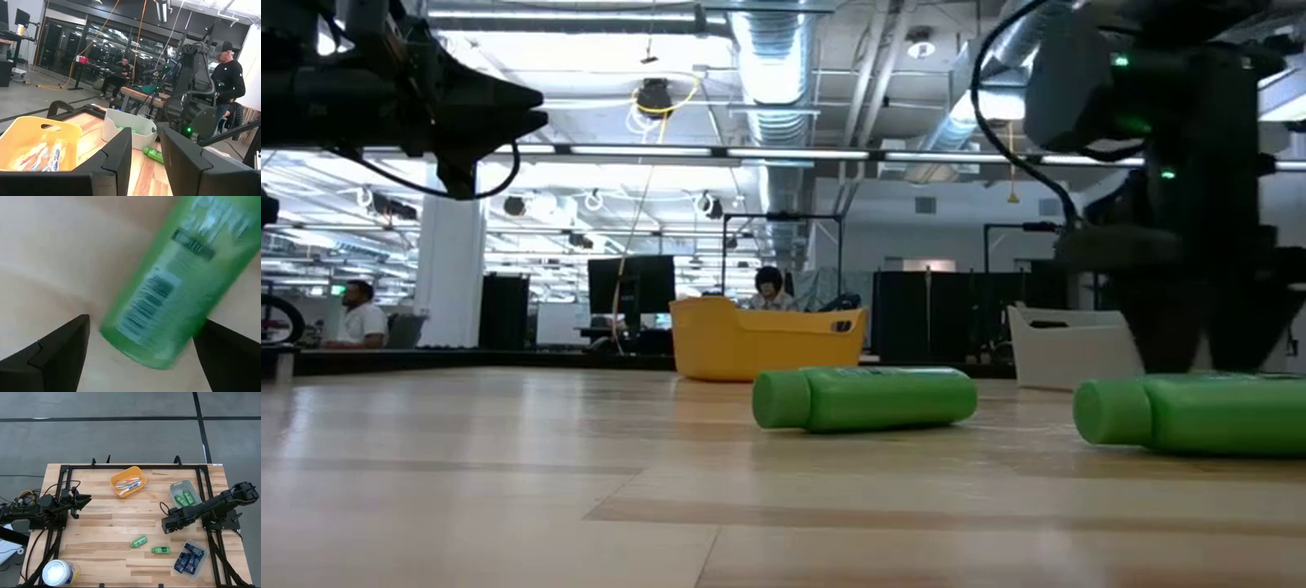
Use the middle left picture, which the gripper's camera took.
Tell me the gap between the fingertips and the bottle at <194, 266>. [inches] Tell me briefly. Estimated at 1.8 in.
